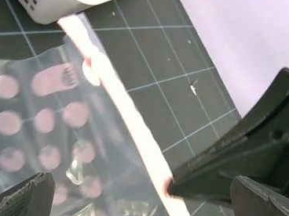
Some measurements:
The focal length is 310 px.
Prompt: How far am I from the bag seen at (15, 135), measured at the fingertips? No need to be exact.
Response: 22 centimeters.

